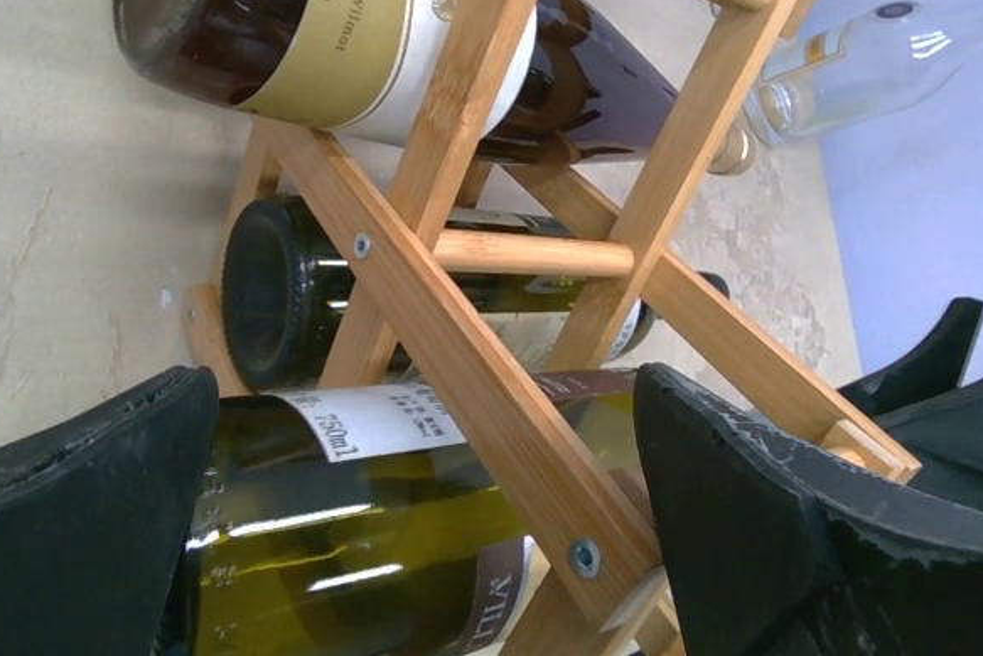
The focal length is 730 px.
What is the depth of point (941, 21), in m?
0.57
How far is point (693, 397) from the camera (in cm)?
11.8
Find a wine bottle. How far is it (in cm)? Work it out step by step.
Location: (857, 73)
Endpoints: (896, 2), (935, 90)
Apparent size = √((935 − 896)² + (90 − 2)²) = 96 px
True size ≈ 8.0 cm
Distance = focal length × true size ÷ apparent size = 730 × 8.0 ÷ 96 = 60.8 cm
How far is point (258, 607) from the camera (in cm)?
13.6
